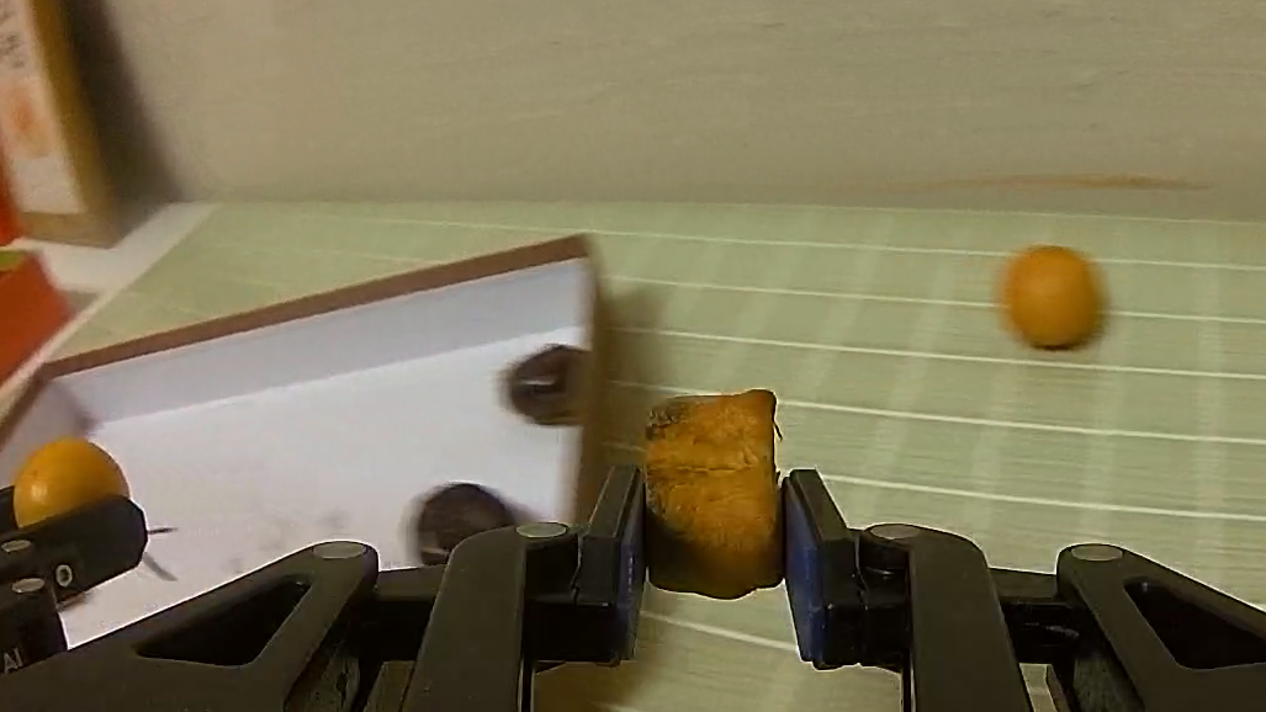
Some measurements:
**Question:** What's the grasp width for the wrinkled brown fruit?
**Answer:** 17 mm.

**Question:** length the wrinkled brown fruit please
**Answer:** 27 mm.

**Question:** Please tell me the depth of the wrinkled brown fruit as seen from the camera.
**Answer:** 116 mm.

